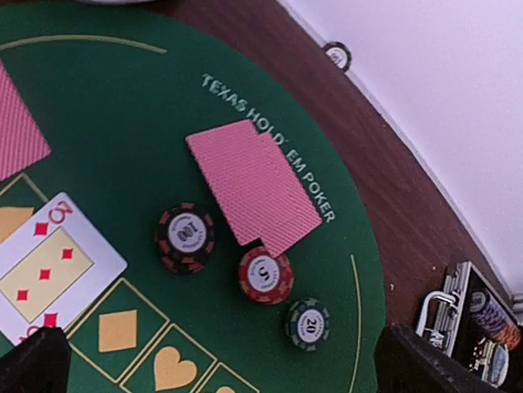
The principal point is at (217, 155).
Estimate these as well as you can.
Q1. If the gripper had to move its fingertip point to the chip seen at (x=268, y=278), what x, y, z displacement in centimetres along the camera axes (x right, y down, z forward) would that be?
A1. (3.4, 3.3, 16.2)

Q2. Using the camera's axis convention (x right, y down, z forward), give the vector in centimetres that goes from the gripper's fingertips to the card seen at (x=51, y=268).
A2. (-10.2, 1.4, 11.2)

